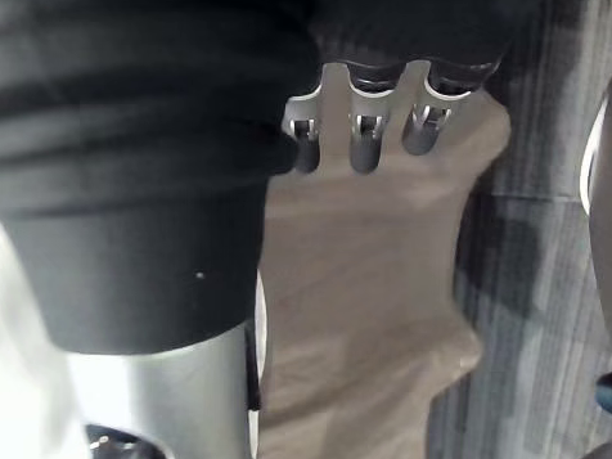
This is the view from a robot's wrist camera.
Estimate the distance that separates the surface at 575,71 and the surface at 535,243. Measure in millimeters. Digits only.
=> 233
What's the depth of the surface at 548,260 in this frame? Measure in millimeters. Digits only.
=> 566
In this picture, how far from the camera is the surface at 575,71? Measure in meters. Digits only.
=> 0.506
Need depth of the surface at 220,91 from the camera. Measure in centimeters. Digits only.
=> 6.6
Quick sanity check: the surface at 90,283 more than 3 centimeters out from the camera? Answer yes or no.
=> yes
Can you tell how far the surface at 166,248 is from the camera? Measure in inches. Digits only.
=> 2.4
